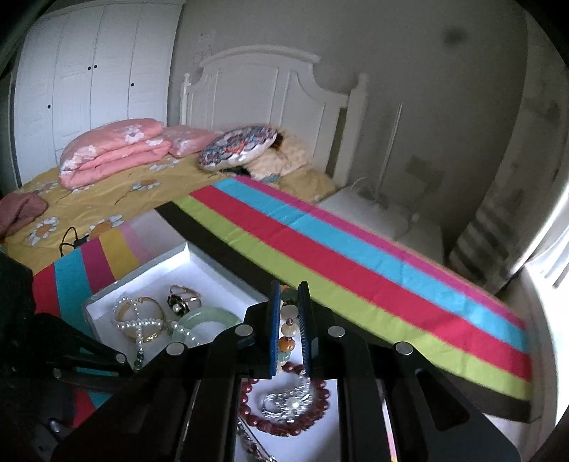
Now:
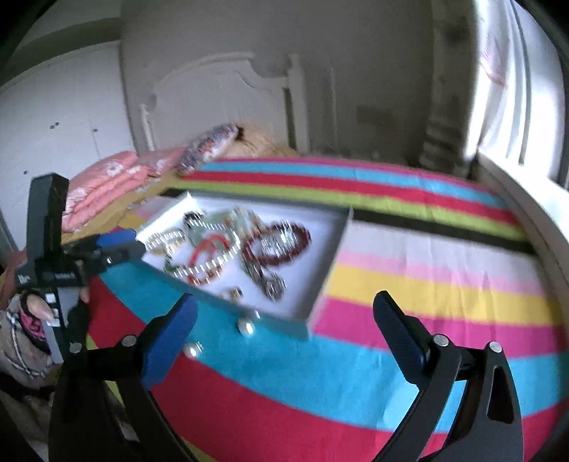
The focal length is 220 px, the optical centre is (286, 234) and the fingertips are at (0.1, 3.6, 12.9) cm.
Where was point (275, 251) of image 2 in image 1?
[281, 413]
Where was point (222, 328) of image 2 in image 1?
out of view
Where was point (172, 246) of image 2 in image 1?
[145, 337]
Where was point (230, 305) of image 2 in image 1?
out of view
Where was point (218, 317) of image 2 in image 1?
out of view
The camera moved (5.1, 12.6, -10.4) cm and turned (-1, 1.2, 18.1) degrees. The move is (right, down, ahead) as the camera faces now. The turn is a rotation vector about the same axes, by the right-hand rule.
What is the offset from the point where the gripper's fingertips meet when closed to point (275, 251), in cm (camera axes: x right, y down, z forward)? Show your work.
In image 1: (281, 413)
Lens distortion: too large to triangulate
Depth by eye ≈ 24.9 cm
Right of the camera = (x - centre x) · depth / focal length = (275 - 286) · 24.9 / 220 = -1.2 cm
Down from the camera = (y - centre y) · depth / focal length = (251 - 234) · 24.9 / 220 = 1.9 cm
Offset = (right, down, depth) - fingertips = (-1.2, 1.9, 24.9) - (0.1, 3.6, 12.9) = (-1.3, -1.7, 12.0) cm
Would closing now pinch that exact spot? no
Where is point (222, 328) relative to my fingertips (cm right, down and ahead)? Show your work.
In image 1: out of view, so can't triangulate
Depth by eye ≈ 18.3 cm
Right of the camera ≈ -5.9 cm
Down from the camera ≈ 8.6 cm
Offset = (right, down, depth) - fingertips = (-5.9, 8.6, 18.3) - (0.1, 3.6, 12.9) = (-6.0, 5.0, 5.4) cm
Would closing now pinch that exact spot? no
